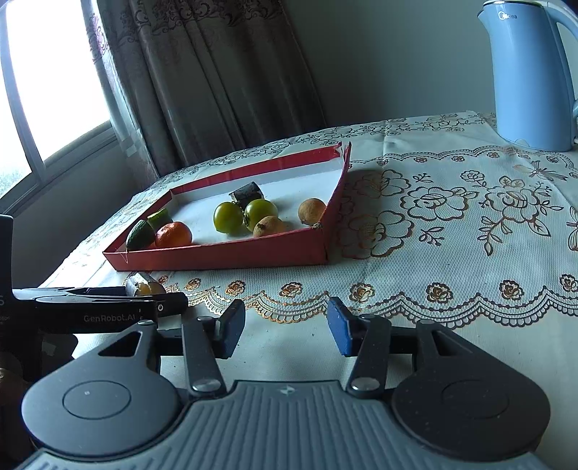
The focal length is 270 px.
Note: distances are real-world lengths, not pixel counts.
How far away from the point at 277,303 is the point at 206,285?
0.081 metres

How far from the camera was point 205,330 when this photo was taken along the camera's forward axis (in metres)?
0.088

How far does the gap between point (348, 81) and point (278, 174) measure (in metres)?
0.948

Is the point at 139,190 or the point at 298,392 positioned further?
the point at 139,190

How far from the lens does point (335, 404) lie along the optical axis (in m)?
0.050

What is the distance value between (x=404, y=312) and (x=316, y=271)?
0.077m

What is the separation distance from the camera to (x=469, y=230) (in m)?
0.182

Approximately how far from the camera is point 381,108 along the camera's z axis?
1.017m

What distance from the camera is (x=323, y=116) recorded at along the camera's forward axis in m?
1.240

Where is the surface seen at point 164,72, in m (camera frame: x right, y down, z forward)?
(-0.404, -0.558, 0.703)

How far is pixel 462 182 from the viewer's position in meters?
0.241

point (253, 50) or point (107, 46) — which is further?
point (253, 50)

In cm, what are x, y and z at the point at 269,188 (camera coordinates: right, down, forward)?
(-2.4, -7.3, 37.0)

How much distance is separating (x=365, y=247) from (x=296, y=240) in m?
0.057

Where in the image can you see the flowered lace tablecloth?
(452, 225)

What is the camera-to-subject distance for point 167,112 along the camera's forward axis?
2.492 feet

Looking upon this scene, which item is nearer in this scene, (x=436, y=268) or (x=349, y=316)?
(x=349, y=316)

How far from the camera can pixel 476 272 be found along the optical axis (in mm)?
149
